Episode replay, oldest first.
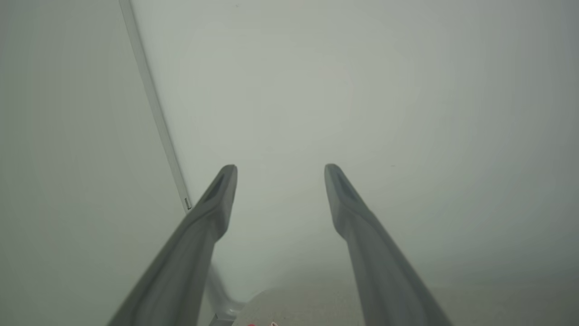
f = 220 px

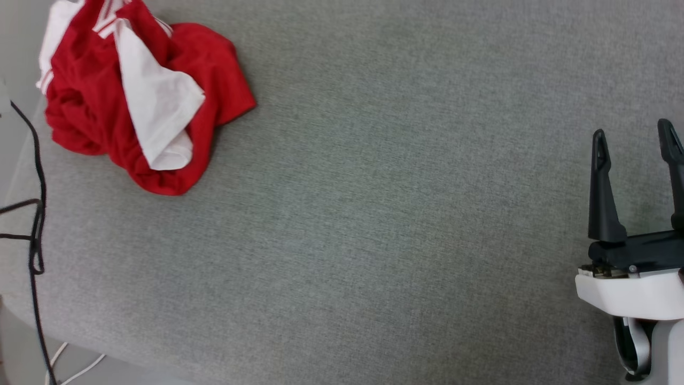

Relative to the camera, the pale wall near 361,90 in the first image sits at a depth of 18.0 inches.
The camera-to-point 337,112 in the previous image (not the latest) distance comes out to 19.0 inches.
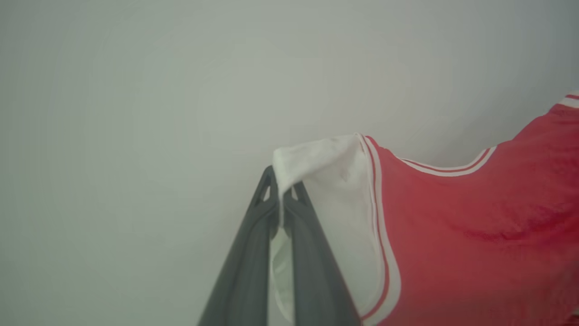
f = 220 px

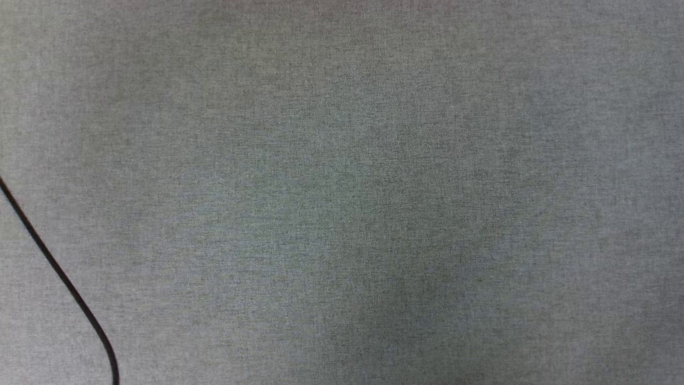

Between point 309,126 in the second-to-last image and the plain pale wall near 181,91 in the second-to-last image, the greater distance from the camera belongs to point 309,126 in the second-to-last image.
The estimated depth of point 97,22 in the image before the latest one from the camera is 8.4 inches.
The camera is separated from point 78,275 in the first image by 14.1 inches.
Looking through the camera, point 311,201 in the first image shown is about 21.6 inches away.
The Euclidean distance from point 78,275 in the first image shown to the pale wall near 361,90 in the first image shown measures 24.6 inches.
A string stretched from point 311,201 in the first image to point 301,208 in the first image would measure 1.3 inches.
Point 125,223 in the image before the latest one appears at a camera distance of 11.1 inches.
